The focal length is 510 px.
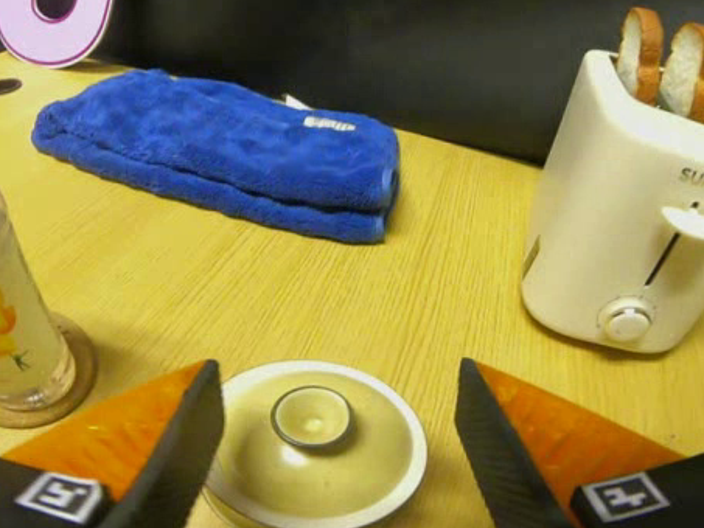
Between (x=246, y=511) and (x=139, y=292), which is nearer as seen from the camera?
(x=246, y=511)

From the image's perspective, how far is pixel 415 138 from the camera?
1.729ft

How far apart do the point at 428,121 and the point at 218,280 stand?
1.029 ft

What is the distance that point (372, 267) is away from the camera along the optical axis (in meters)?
0.367

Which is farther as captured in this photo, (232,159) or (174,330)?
(232,159)

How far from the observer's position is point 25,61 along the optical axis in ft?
1.816

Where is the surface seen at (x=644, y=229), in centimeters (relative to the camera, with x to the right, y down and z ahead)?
(16.0, -1.4, 24.0)

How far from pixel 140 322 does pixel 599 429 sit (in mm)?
270

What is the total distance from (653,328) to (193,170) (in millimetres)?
377

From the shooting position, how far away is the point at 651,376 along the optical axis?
30.0 cm

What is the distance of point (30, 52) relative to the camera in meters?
0.531

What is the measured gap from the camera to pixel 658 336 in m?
0.289

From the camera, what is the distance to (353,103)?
528mm

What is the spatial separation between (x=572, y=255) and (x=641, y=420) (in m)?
0.138

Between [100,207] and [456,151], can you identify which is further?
[456,151]

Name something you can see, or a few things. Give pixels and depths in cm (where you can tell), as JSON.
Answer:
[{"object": "small round knob", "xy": [311, 416]}, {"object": "coaster", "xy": [20, 418], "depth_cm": 21.0}, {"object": "folded blue towel", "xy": [223, 156], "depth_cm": 40.0}, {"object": "toaster", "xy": [650, 218], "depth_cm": 23.5}]

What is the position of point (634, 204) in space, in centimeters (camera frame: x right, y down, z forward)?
(15.0, -2.9, 23.3)

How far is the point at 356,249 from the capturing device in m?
0.382
